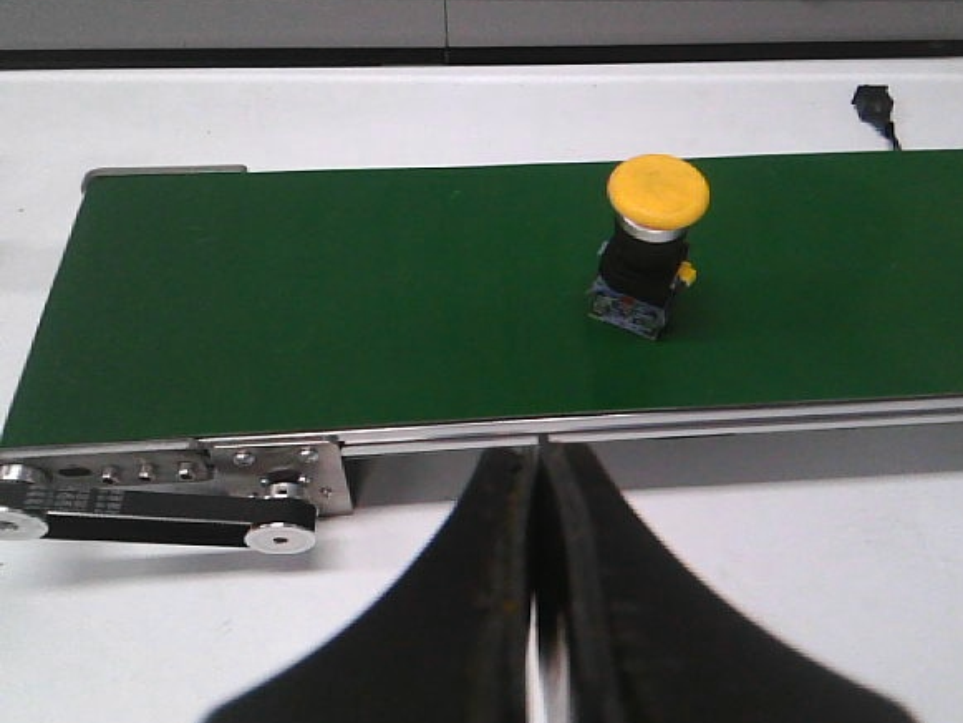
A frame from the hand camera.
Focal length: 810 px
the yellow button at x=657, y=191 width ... 3.7 centimeters
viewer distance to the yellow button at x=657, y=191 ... 29.9 centimeters
